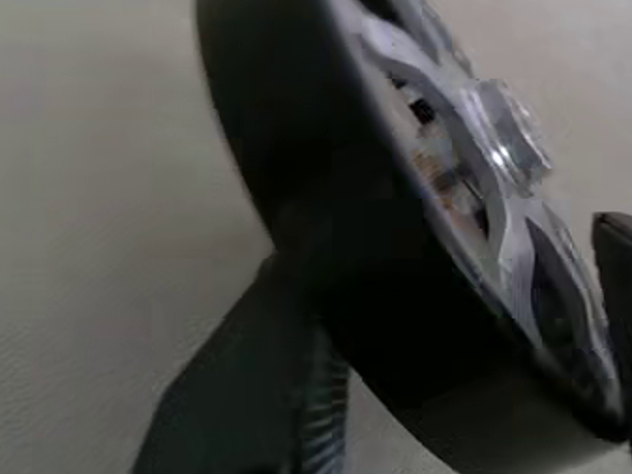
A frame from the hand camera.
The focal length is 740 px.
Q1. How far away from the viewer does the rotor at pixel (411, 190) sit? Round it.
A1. It's roughly 7 centimeters from the lens.

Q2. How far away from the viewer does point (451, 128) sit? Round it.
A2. It's roughly 9 centimeters from the lens.

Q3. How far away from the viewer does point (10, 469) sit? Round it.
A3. It's roughly 9 centimeters from the lens.

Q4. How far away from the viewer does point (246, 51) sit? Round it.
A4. It's roughly 7 centimeters from the lens.

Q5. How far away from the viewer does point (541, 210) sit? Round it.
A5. It's roughly 11 centimeters from the lens.

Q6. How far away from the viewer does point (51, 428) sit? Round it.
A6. It's roughly 9 centimeters from the lens.

